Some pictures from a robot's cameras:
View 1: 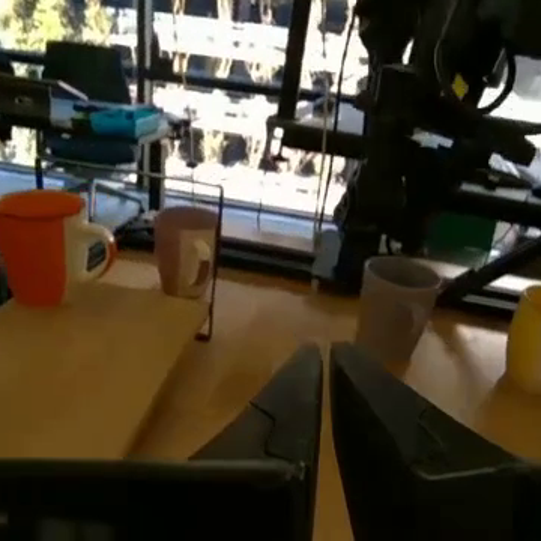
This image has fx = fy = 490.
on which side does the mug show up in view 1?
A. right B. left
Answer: B
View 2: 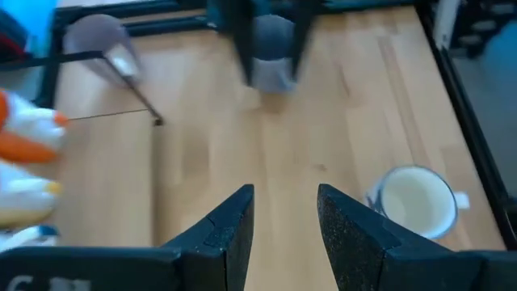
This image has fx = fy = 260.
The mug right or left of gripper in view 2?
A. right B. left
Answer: A
